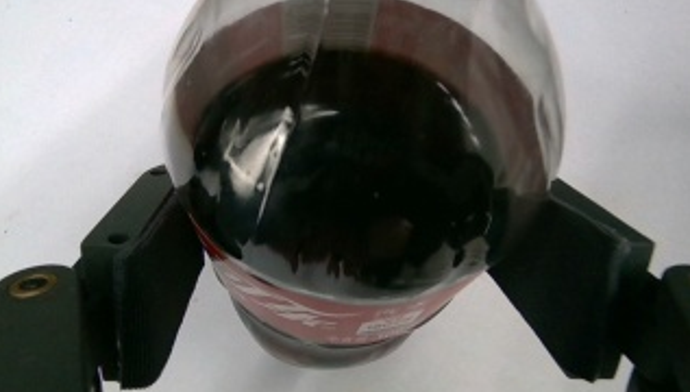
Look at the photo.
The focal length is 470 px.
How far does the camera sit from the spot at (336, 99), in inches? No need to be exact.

3in

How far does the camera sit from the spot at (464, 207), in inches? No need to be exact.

3in

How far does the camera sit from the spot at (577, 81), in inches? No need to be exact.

11in

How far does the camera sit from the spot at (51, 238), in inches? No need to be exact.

8in

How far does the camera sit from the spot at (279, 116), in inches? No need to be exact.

3in

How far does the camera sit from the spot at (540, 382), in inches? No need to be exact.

8in

